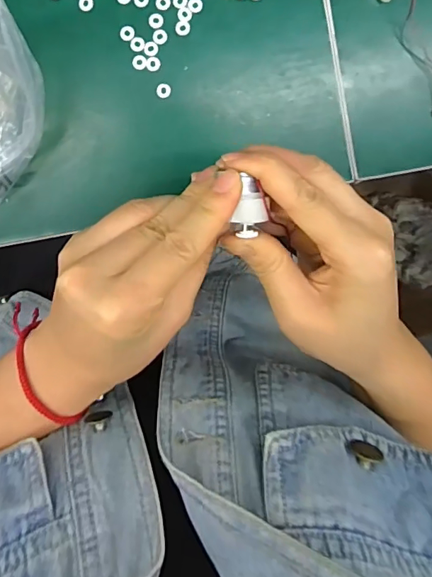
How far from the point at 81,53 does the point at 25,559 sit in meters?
0.301

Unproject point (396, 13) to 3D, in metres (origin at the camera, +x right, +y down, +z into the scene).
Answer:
(0.131, -0.202, 0.317)

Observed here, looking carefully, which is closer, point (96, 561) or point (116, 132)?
point (96, 561)

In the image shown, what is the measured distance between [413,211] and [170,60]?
2.585 ft

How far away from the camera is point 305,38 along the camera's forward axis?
0.317 m

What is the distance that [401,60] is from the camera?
33.4 cm

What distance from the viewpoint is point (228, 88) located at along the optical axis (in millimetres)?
322

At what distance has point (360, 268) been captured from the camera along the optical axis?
0.766 ft

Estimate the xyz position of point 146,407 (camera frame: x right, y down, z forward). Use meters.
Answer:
(-0.045, 0.064, 0.299)

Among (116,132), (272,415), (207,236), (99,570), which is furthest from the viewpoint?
(116,132)

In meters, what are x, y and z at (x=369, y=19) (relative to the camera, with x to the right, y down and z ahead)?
(0.112, -0.199, 0.318)

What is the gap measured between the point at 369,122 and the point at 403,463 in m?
0.219

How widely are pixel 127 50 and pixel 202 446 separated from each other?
0.262 meters

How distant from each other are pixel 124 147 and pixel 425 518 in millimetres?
272

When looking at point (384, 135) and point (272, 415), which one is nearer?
point (272, 415)

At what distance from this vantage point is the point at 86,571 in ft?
0.790

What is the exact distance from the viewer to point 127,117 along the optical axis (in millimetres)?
326

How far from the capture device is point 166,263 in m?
0.215

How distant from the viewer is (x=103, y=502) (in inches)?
10.15

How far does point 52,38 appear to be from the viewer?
0.971ft

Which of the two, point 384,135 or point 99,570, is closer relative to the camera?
point 99,570

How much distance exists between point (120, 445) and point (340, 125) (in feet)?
0.859

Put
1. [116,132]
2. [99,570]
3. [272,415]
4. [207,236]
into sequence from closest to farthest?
[207,236] → [99,570] → [272,415] → [116,132]
